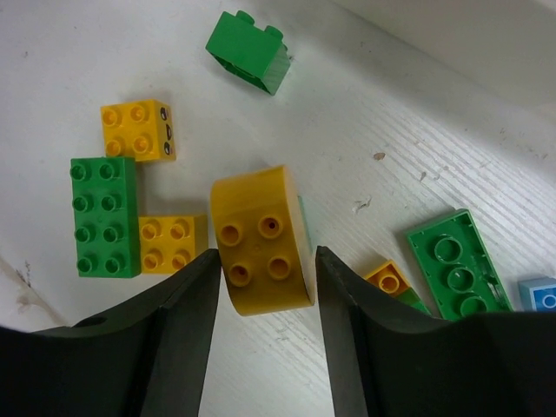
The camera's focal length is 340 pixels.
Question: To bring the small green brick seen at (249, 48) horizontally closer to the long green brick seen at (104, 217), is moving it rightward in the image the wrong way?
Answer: yes

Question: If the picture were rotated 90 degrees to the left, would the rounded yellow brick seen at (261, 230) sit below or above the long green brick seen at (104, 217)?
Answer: above

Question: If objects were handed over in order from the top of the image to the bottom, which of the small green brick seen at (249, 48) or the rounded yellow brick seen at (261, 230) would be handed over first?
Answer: the small green brick

